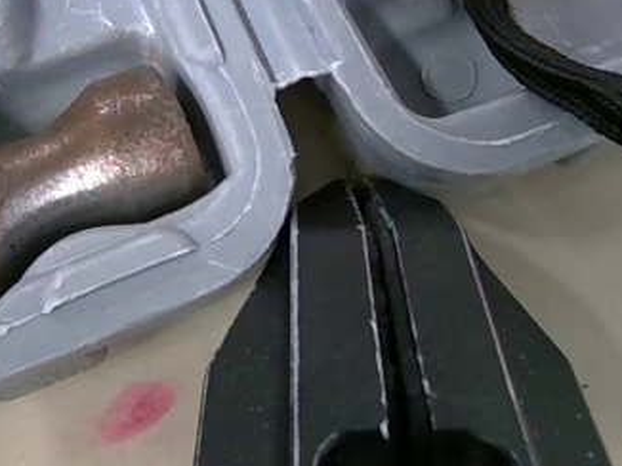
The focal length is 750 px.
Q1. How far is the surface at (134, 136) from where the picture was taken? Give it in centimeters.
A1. 8.4cm

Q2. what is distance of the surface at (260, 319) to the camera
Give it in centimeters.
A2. 7.4cm

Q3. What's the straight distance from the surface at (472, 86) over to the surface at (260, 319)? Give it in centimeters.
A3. 4.6cm

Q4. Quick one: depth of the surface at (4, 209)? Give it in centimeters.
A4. 8.0cm

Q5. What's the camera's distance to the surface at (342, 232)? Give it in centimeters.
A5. 8.5cm

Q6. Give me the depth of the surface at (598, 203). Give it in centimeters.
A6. 10.3cm

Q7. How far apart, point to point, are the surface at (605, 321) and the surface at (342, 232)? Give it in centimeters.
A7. 3.9cm

